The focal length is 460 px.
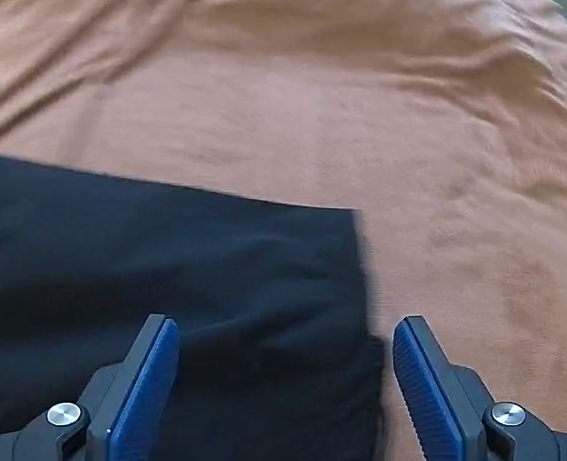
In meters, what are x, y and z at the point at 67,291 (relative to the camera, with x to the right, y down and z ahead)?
(-0.108, 0.031, 0.222)

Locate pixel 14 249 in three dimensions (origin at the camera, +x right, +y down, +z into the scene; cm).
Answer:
(-14.4, 1.1, 22.7)

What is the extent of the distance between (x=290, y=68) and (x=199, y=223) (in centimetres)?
14.4

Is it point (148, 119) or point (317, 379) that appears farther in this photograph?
point (148, 119)

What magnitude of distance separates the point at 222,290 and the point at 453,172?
0.538ft

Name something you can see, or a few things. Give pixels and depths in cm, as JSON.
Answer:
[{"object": "pants", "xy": [66, 270], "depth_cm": 22.5}]

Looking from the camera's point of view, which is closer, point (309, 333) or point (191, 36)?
point (309, 333)

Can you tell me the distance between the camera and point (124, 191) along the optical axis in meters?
0.26

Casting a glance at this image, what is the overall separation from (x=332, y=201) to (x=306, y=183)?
0.061 ft

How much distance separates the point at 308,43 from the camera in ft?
1.11

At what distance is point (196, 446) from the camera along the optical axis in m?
0.20

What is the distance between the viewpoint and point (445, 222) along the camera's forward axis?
0.27 metres

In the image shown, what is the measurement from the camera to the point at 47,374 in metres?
0.20

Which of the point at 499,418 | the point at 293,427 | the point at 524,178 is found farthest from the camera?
the point at 524,178

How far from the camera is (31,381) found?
195mm

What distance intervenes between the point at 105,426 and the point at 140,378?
1.7 cm

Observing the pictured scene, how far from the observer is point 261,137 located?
0.966 ft

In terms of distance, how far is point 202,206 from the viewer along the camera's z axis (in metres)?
0.26
